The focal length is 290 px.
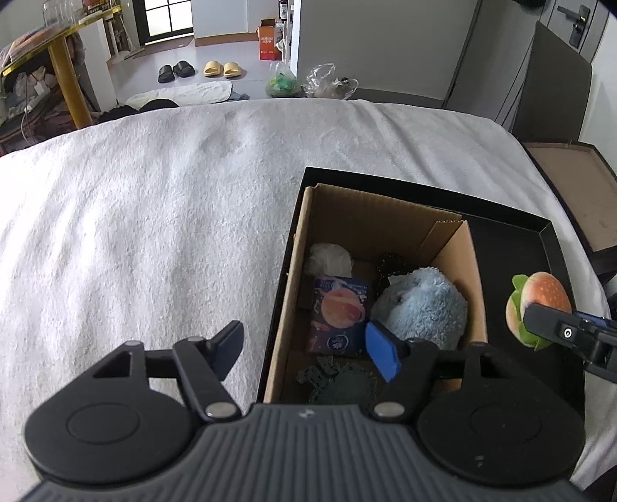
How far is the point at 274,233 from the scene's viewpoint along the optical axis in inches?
12.48

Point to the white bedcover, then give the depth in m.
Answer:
(154,216), 0.326 m

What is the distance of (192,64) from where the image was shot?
153.1cm

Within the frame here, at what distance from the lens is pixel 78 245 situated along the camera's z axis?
296 millimetres

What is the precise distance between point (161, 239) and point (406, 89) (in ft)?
4.882

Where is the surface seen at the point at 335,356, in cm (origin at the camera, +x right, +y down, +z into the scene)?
(2.5, 8.2, 23.0)

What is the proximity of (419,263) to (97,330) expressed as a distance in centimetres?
34.8

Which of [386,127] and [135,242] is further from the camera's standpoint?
[386,127]

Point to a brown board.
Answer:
(579, 193)

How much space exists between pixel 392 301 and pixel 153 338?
0.220 meters

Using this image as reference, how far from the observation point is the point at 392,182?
334mm

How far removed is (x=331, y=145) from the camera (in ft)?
1.370

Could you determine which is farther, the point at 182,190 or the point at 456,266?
the point at 182,190

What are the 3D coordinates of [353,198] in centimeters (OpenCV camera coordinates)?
(3.9, -4.9, 23.1)

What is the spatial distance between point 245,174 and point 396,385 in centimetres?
35.1

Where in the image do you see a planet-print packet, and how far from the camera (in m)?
(339, 313), 0.234 m

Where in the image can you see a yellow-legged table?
(66, 73)

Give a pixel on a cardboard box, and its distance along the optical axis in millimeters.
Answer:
(390, 216), 239 millimeters

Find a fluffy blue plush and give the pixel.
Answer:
(424,305)

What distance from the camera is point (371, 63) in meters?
1.139

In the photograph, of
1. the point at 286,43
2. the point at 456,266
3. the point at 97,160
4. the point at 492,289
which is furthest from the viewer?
the point at 286,43

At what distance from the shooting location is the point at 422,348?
3.69 inches

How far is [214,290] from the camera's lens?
27.4 centimetres
